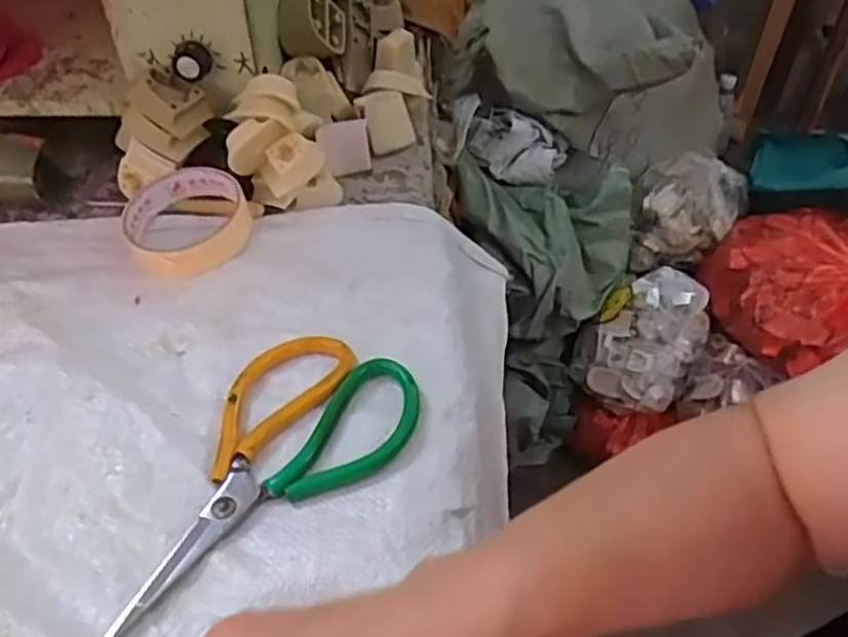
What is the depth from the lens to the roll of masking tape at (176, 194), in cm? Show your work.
Opposite edges: (121, 221), (252, 221)
Physical size parallel to the image plane ≈ 9.1 cm
Size in the image = 252 - 121 = 131 px
Focal length ≈ 730 px
Depth = focal length · physical size / size in the image = 730 · 9.1 / 131 = 50.7 cm
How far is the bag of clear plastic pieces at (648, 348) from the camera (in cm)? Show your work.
Opposite edges: (681, 271), (609, 407)
Physical size parallel to the image plane ≈ 24.2 cm
Size in the image = √((681 - 609)² + (407 - 271)²) = 154 px
Depth = focal length · physical size / size in the image = 730 · 24.2 / 154 = 114.7 cm
